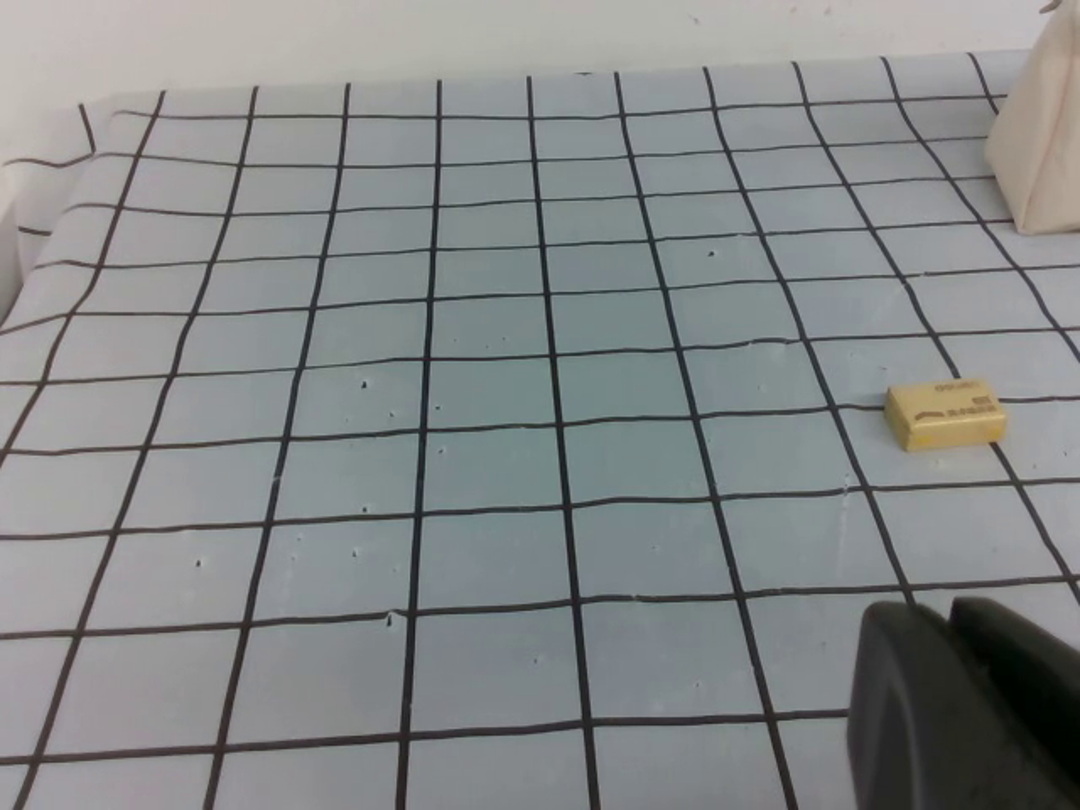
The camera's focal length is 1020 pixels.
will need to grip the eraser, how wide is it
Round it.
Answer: About 0.02 meters across.
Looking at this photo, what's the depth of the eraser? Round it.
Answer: 0.34 meters or so.
